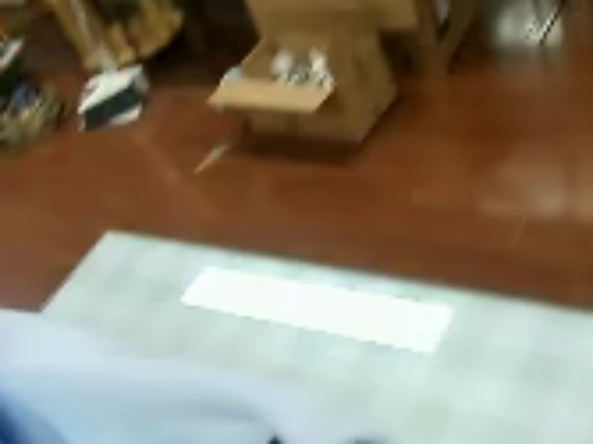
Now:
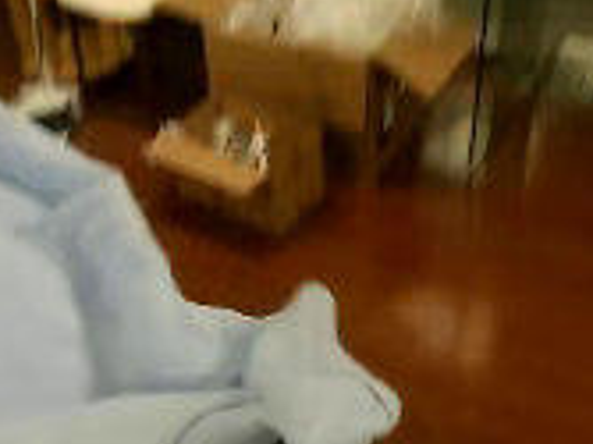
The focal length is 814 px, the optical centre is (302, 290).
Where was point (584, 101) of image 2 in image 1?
out of view
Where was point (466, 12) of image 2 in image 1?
out of view
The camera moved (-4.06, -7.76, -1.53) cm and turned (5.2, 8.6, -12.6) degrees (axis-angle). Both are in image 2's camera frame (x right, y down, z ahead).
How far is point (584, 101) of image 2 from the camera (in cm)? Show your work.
In image 1: out of view, so can't triangulate
Estimated depth ≈ 248.9 cm
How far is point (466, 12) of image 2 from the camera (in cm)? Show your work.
In image 1: out of view, so can't triangulate
Estimated depth ≈ 221.0 cm
